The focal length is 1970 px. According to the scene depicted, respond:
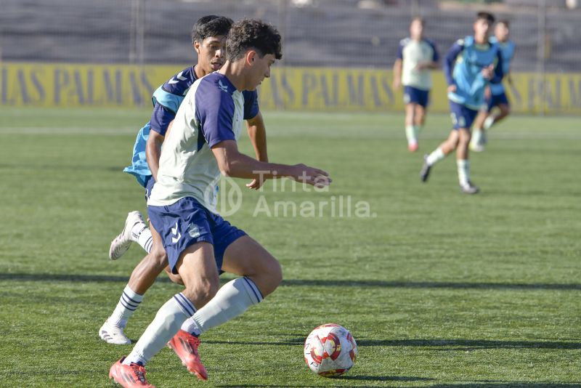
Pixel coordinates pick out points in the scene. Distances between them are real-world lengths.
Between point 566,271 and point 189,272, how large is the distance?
658 centimetres

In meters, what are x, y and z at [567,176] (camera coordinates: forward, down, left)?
(28.02, -0.24, -3.95)

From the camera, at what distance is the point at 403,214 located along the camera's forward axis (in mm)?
20250

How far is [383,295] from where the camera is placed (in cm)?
1266

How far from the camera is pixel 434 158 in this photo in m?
24.8

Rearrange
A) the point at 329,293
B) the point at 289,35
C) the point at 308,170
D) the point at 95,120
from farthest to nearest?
the point at 289,35 → the point at 95,120 → the point at 329,293 → the point at 308,170

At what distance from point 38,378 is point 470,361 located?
2.13m

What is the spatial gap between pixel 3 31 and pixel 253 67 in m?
61.6

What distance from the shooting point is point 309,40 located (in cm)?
7069

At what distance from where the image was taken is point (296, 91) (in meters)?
60.7

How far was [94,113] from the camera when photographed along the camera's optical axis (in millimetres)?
54406

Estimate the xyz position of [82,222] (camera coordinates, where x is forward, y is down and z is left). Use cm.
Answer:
(1861, 27, 197)

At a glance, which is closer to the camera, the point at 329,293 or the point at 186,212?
the point at 186,212

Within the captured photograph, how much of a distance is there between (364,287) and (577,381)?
14.5ft

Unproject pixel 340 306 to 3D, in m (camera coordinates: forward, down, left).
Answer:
(11.93, 0.68, -0.31)

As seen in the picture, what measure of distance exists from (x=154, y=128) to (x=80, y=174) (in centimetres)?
1645

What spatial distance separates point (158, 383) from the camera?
8.71m

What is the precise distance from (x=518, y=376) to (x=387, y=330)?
1.84 m

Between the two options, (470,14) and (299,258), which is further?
(470,14)

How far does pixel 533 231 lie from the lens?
1828 cm

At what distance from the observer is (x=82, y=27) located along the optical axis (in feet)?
228

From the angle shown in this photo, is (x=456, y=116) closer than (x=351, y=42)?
Yes

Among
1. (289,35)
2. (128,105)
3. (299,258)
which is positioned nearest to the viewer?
(299,258)
